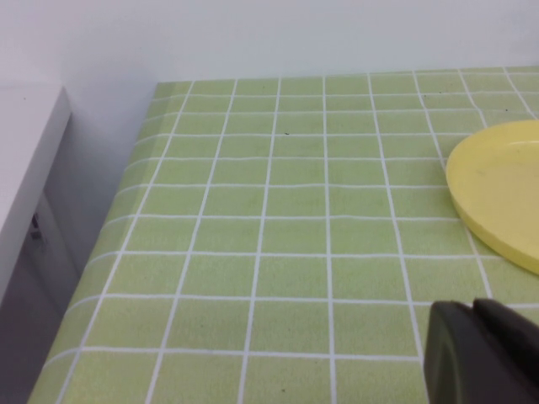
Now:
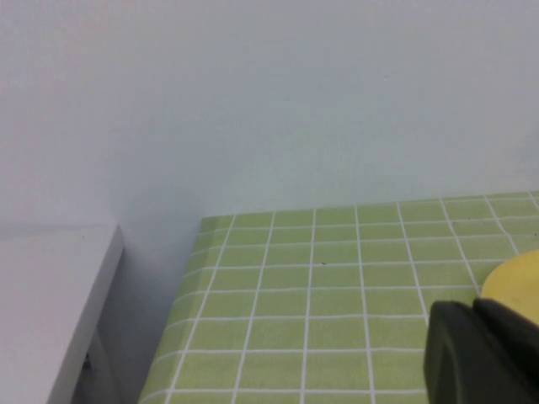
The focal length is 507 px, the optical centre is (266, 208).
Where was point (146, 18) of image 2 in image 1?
out of view
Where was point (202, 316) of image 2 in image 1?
[155, 182]
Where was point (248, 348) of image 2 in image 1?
[204, 214]
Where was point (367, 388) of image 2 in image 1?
[324, 252]
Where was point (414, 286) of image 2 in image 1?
[379, 158]
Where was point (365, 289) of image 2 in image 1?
[329, 159]
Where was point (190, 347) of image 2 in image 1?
[143, 211]
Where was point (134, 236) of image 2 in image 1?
[81, 100]
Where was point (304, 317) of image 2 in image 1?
[263, 186]
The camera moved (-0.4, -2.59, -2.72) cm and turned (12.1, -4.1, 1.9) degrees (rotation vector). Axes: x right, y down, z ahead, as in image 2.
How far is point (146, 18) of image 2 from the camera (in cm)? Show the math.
Same point in image 1: out of view, so can't triangulate
Estimated depth: about 51.8 cm
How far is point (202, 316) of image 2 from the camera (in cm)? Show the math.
Same point in image 1: (155, 182)
Lens distortion: small
Corrected for the turn = (155, 182) rotated by (-12.1, 4.1, -1.9) degrees = (192, 293)
Shift in y = 293 - 316 = -23 px
Pixels from centre = 293 - 208 = 85 px
Depth = (focal length * move down - pixels from centre * move ahead) / shift = (507 * (-2.59) - 85 * (-2.72)) / (-23) = (-1313.13 - (-231.2)) / (-23) = -1081.93 / (-23) = 47.0 cm
